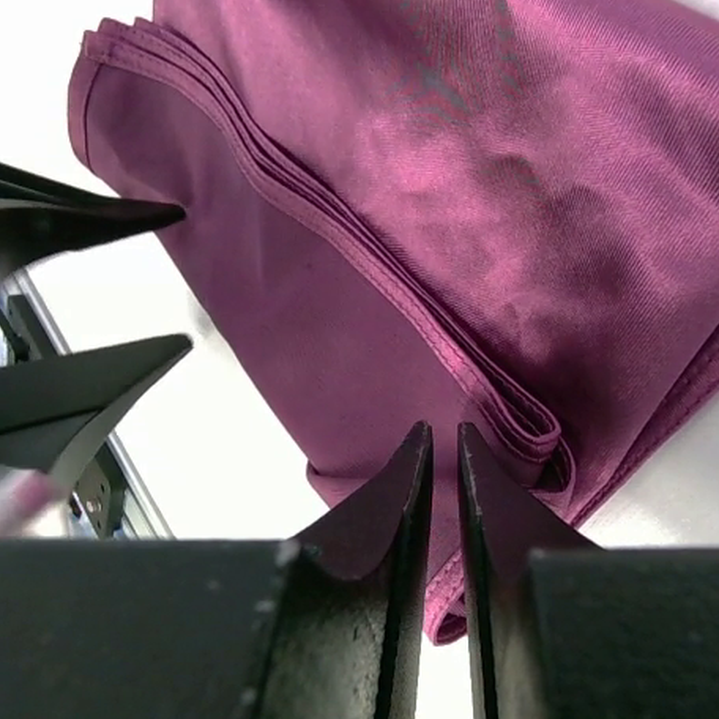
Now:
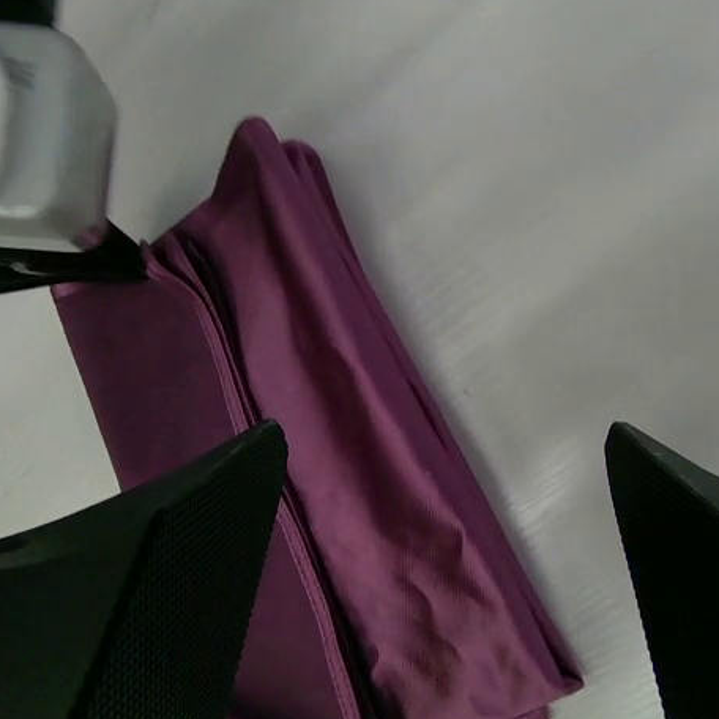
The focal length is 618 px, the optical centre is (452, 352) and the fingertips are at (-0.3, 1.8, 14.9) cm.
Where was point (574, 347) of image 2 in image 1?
out of view
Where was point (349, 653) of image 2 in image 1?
[458, 330]
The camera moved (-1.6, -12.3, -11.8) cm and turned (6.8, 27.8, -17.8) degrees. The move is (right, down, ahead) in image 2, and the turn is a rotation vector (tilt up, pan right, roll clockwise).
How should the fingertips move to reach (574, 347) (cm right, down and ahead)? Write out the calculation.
In image 1: out of view, so can't triangulate
Estimated depth ≈ 23.7 cm
Right of the camera = (x - centre x) · depth / focal length = (574 - 452) · 23.7 / 618 = 4.7 cm
Down from the camera = (y - centre y) · depth / focal length = (347 - 352) · 23.7 / 618 = -0.2 cm
From the fingertips = (right, down, depth) - fingertips = (4.7, -0.2, 23.7) - (-0.3, 1.8, 14.9) = (5.0, -2.0, 8.8) cm
Is that point where the fingertips would close? no
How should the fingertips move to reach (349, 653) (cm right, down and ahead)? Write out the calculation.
In image 1: (458, 330)
Lens distortion: small
Corrected for the turn = (458, 330) rotated by (-6.8, -27.8, 17.8) degrees = (134, 358)
Disparity in y = 358 - 653 = -295 px
Pixels from centre = 358 - 352 = 6 px
Depth = (focal length · move down - pixels from centre · move ahead) / disparity = (618 · (-12.3) - 6 · (-11.8)) / (-295) = (-7601.4 - (-70.8)) / (-295) = -7530.6 / (-295) = 25.5 cm
Right of the camera ≈ -4.3 cm
Down from the camera ≈ 12.7 cm
From the fingertips = (right, down, depth) - fingertips = (-4.3, 12.7, 25.5) - (-0.3, 1.8, 14.9) = (-4.0, 10.9, 10.6) cm
Is that point where the fingertips would close? no
